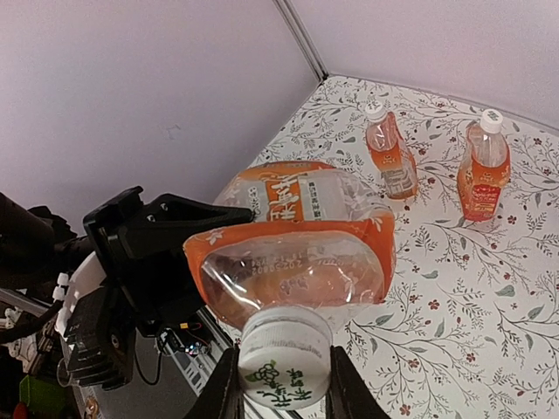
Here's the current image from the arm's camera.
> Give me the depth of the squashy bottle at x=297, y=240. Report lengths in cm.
Approximately 12.6 centimetres.
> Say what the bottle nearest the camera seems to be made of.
Clear plastic
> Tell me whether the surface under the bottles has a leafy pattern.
Yes, it is covered in a pattern of leaves and stems.
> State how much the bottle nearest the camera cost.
I can't tell what the bottle cost from the photo.
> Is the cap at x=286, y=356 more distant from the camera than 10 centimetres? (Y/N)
N.
